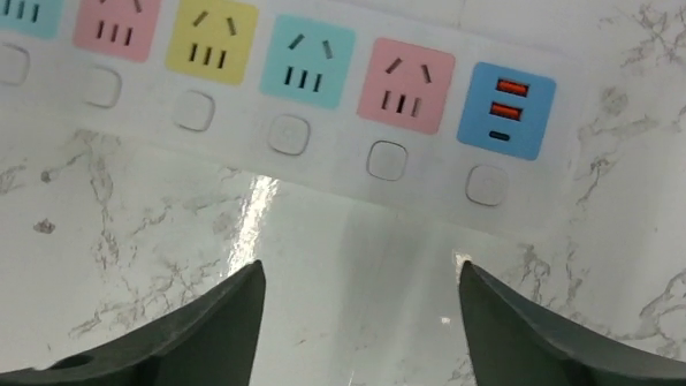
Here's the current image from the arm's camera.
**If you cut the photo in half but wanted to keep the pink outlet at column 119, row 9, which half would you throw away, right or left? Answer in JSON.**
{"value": "right"}

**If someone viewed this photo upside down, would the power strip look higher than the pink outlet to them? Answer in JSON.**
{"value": "yes"}

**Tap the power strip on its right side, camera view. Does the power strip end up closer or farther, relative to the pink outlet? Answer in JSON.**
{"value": "closer"}

